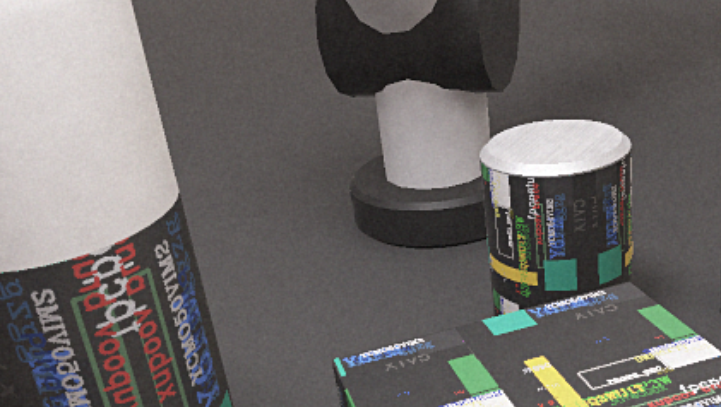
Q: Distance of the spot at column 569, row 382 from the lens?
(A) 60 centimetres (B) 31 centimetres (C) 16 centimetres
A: (B) 31 centimetres
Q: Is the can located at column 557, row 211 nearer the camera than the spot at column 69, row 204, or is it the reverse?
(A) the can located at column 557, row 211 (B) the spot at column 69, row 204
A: (B) the spot at column 69, row 204
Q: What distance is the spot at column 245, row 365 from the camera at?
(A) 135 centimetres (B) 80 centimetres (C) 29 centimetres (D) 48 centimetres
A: (D) 48 centimetres
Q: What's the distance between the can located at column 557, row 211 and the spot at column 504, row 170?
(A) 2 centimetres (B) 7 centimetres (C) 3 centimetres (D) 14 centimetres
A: (C) 3 centimetres
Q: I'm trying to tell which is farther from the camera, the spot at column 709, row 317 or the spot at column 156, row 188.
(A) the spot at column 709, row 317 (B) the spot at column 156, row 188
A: (A) the spot at column 709, row 317
